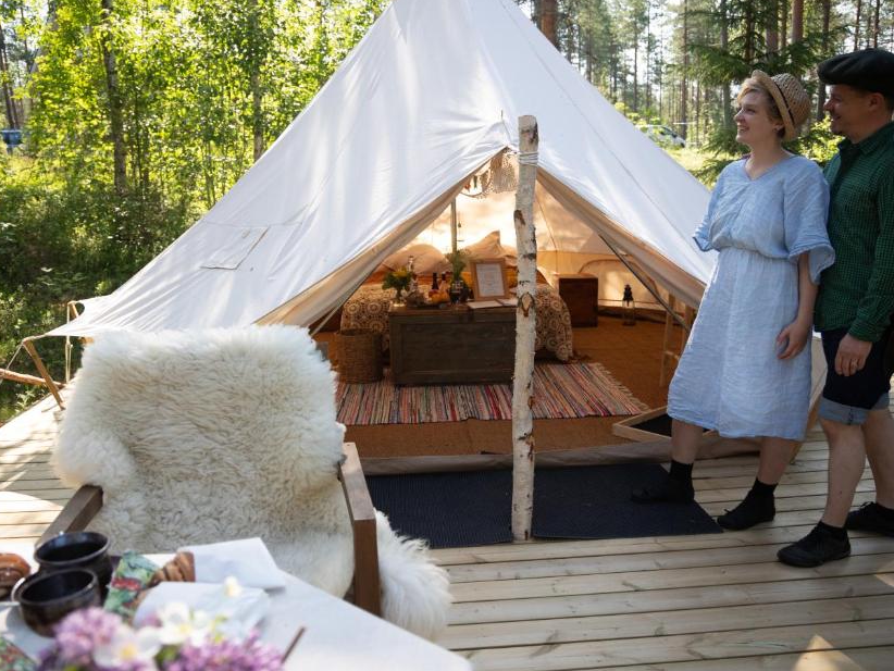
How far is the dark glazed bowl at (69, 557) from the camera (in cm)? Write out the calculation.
Edge pixels: (35, 561), (112, 561)
Real size: about 11.3 cm
Apparent size = 112 - 35 = 77 px
Focal length: about 720 px
Depth = focal length * real size / apparent size = 720 * 11.3 / 77 = 105.7 cm
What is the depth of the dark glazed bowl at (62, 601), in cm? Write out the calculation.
Edge pixels: (22, 621), (94, 573)
Real size: about 11.1 cm
Apparent size = sqrt((94 - 22)^2 + (621 - 573)^2) = 87 px
Depth = focal length * real size / apparent size = 720 * 11.1 / 87 = 91.9 cm
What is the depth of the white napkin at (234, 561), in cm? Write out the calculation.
Edge pixels: (194, 580), (280, 569)
Real size: about 13.4 cm
Apparent size = sqrt((280 - 194)^2 + (580 - 569)^2) = 87 px
Depth = focal length * real size / apparent size = 720 * 13.4 / 87 = 110.9 cm
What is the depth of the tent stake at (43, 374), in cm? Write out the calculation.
Edge pixels: (30, 336), (61, 410)
Real size: about 37.9 cm
Apparent size = sqrt((61 - 30)^2 + (410 - 336)^2) = 80 px
Depth = focal length * real size / apparent size = 720 * 37.9 / 80 = 341.1 cm
